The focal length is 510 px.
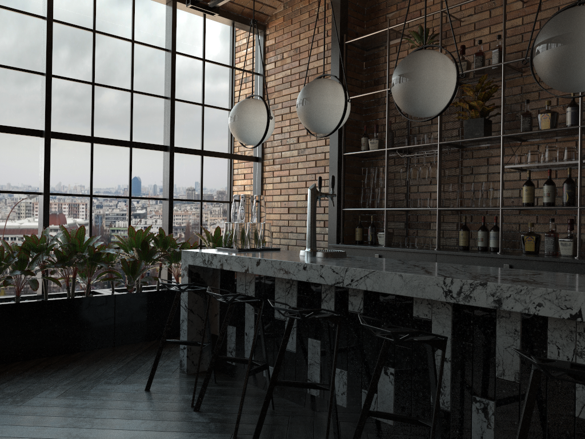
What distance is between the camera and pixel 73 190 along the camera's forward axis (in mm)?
4744

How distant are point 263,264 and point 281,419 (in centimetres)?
88

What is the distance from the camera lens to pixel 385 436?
262 cm

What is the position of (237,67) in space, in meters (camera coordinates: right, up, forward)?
(-0.65, 1.80, 5.99)

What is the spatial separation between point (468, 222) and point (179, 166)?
3018 mm

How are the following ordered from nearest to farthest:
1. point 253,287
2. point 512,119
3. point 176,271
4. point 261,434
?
1. point 261,434
2. point 253,287
3. point 512,119
4. point 176,271

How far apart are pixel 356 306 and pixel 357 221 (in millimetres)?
2788

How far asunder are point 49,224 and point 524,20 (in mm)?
4496

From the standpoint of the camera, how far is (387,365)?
2593mm

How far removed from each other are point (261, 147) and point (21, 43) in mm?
2711

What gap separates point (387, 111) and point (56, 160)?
3112 mm

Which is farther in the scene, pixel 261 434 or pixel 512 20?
pixel 512 20

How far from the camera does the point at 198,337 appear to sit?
12.3ft

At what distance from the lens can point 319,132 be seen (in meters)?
3.16

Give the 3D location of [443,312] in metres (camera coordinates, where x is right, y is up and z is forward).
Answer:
(0.70, -0.43, 2.36)

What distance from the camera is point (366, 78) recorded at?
549 cm

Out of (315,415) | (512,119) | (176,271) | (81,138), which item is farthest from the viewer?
(176,271)

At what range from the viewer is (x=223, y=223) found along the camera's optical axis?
588 centimetres

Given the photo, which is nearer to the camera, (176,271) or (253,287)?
(253,287)

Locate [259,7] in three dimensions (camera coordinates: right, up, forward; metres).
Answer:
(-0.38, 2.47, 5.89)

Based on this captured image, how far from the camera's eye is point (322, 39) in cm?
543

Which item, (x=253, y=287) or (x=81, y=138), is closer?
(x=253, y=287)

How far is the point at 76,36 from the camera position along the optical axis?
4752mm
